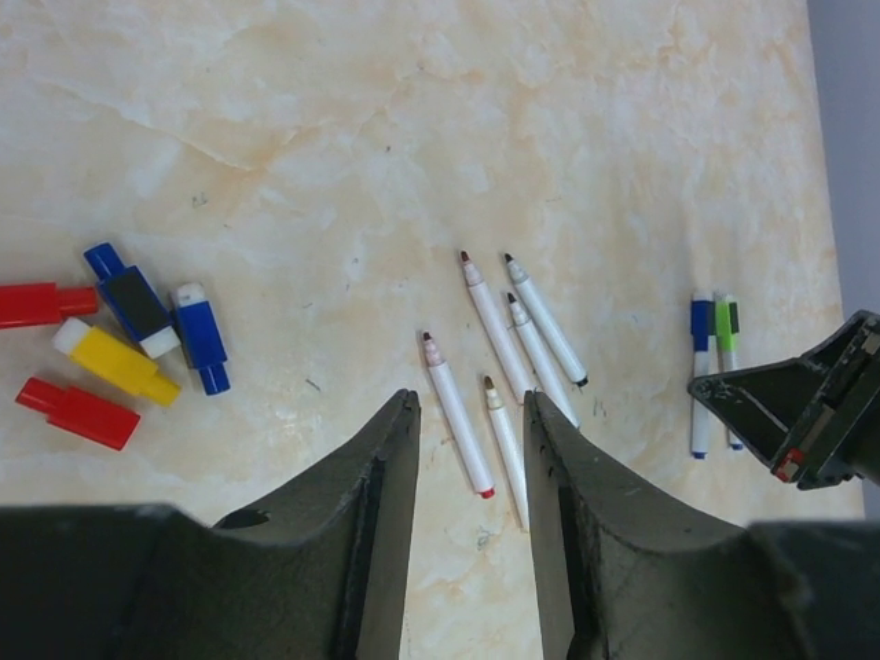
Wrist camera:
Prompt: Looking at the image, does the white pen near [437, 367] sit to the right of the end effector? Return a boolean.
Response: false

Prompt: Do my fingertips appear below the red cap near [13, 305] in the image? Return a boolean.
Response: true

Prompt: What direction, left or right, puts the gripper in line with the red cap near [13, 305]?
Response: left

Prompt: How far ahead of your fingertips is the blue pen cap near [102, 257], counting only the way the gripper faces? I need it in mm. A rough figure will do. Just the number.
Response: 61

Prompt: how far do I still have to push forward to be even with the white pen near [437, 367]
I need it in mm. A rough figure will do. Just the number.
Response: 82

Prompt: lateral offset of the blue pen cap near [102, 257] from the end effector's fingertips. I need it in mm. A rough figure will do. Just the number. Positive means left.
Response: +121

